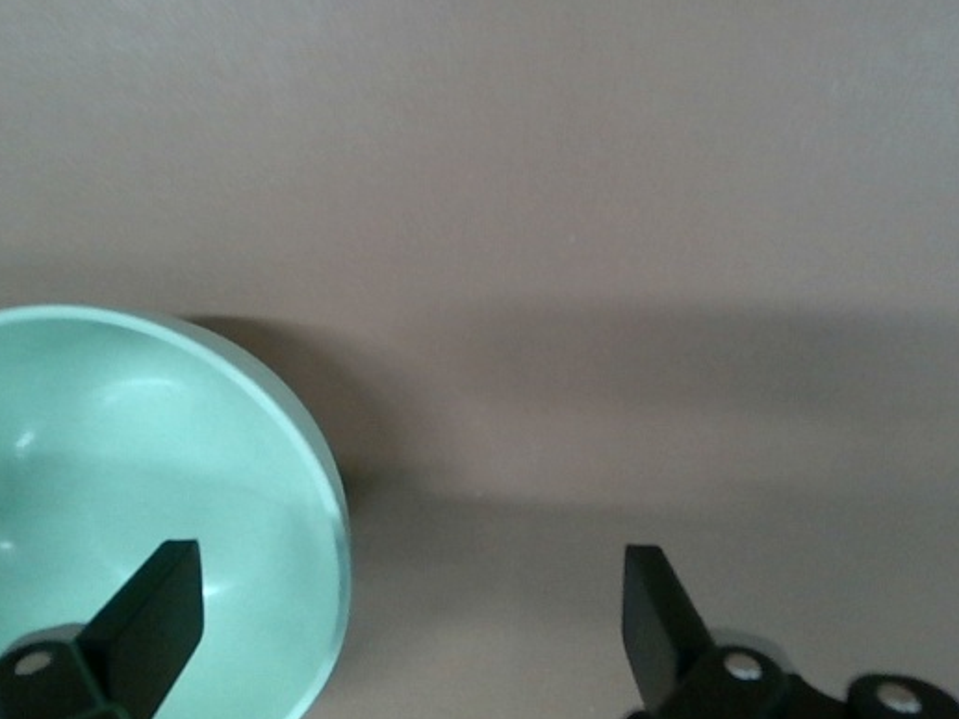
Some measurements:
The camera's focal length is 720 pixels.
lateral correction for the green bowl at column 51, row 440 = left
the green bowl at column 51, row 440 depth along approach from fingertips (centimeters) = 7
